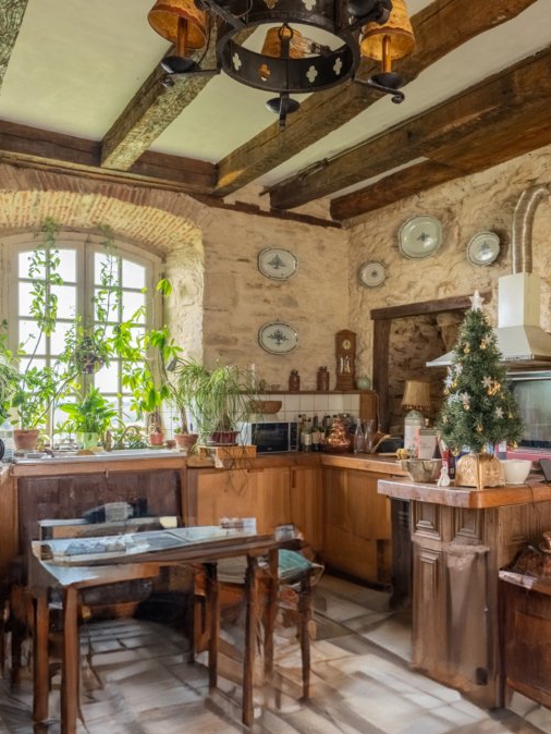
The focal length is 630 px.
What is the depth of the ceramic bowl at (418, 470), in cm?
317.4
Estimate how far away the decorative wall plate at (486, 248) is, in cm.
471.9
